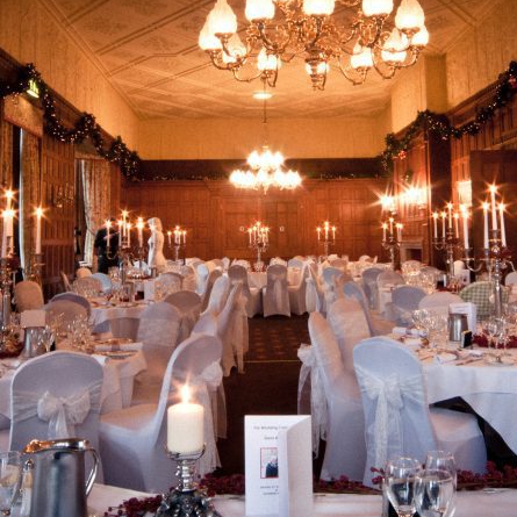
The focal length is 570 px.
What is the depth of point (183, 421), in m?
1.347
